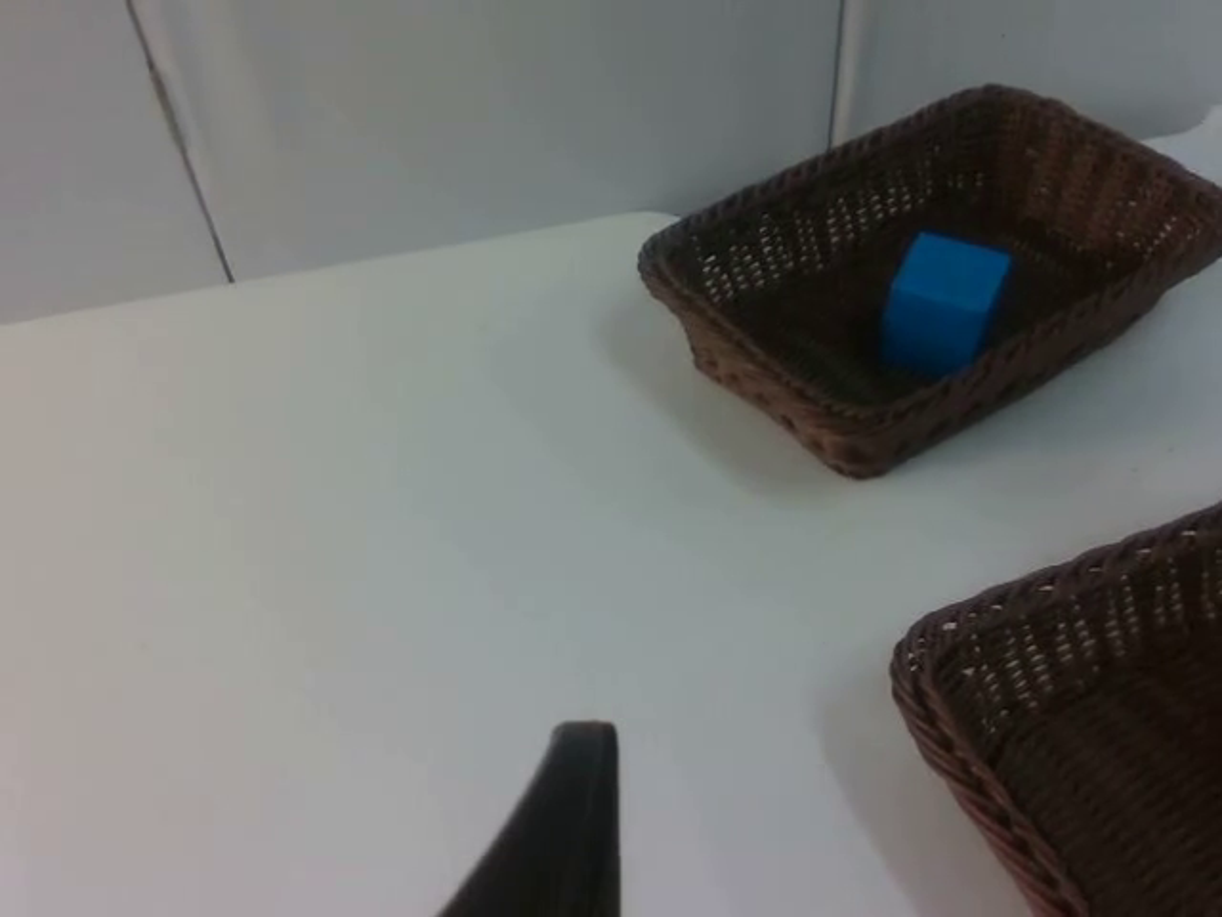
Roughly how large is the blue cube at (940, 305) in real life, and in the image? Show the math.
Physical size ≈ 6.9 cm
Edges: (919, 370), (962, 242)
Size in pixels = √((962 - 919)² + (370 - 242)²) = 135 px
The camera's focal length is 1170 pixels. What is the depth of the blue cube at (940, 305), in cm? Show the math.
Distance = focal length × physical size / size in pixels = 1170 × 6.9 / 135 = 59.8 cm
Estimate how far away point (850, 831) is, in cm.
47.0
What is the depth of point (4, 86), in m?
0.623
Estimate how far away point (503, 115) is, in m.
0.704
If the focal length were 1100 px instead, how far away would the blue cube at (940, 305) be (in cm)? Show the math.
Distance = focal length × physical size / size in pixels = 1100 × 6.9 / 135 = 56.2 cm
